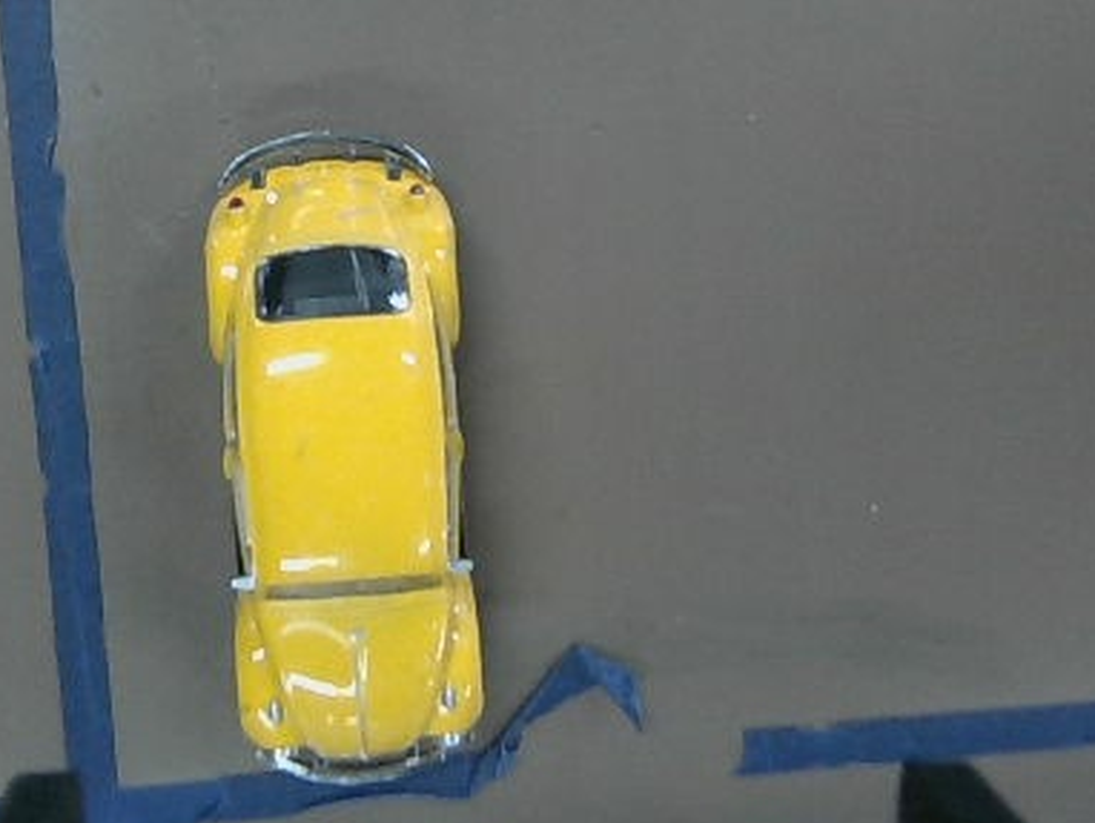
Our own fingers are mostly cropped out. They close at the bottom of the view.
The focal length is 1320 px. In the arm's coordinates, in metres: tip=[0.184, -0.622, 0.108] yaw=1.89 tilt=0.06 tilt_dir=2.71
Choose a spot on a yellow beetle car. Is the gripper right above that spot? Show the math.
Yellow beetle car: pixel (331, 233)
Spot straight below the gripper: (433, 621)
Gap right in the picture ~ -0.017 m
Gap up in the picture ~ 0.071 m
Picture right, in the arm's axes = (cos(yaw), sin(yaw)) = (cos(1.89), sin(1.89)) = (-0.314, 0.949)
Picture up, in the arm's axes = (-sin(yaw), cos(yaw)) = (-0.949, -0.314)
Move = gap right * picture right + gap up * picture up = -0.017 * (-0.314, 0.949) + 0.071 * (-0.949, -0.314) = (-0.062, -0.038) m
Target = tip + move = (0.184, -0.622) + (-0.062, -0.038) = (0.122, -0.660) m
Distance to move = sqrt((-0.062)**2 + (-0.038)**2) = 0.073 m
Lined up (within 0.02 m)? 0.073 >= 0.02, so no
